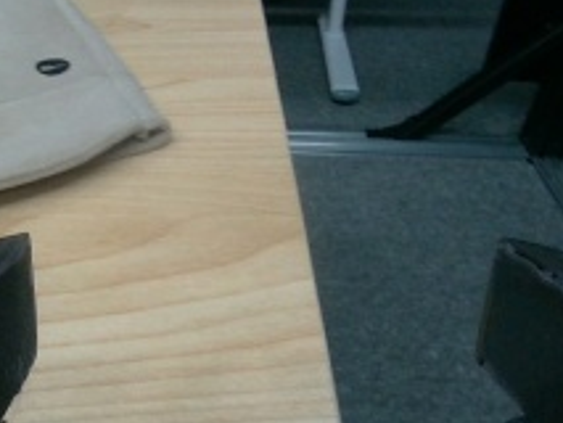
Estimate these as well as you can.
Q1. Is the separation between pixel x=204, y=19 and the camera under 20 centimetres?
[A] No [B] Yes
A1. A

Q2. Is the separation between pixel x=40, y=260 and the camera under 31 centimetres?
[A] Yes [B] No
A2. A

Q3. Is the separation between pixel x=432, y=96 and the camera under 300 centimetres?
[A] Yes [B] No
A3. A

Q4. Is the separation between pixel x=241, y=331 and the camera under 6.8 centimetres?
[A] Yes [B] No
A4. B

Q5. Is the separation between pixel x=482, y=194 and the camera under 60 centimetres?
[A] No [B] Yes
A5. A

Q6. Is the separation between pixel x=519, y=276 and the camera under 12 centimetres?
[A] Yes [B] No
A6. A

